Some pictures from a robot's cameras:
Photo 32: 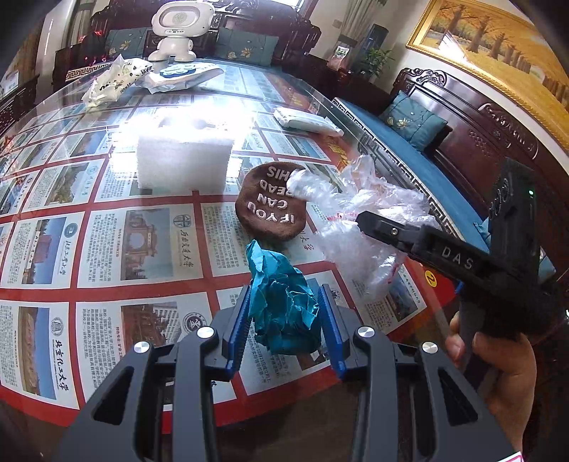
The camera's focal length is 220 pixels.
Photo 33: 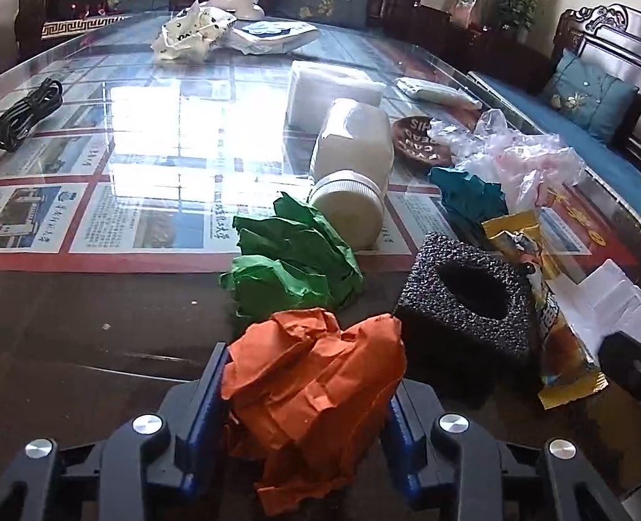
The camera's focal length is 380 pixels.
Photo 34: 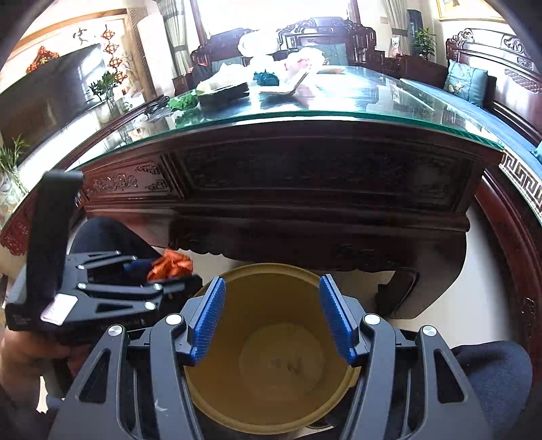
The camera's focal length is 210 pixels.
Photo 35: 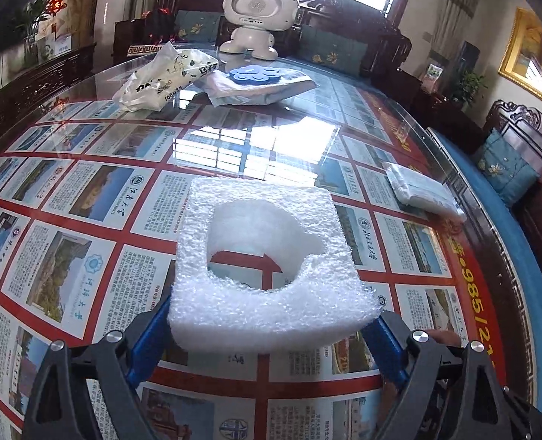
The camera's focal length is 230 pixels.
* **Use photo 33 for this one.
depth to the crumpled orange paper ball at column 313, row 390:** 8.9 centimetres
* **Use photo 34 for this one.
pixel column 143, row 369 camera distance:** 5.6 centimetres
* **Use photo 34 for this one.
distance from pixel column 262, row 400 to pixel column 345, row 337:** 46.9 centimetres
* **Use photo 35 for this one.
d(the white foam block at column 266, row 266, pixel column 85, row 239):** 13.4 centimetres
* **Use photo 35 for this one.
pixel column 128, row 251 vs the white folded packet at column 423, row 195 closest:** pixel column 128, row 251
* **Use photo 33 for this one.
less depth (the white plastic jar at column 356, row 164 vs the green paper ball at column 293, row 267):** the green paper ball
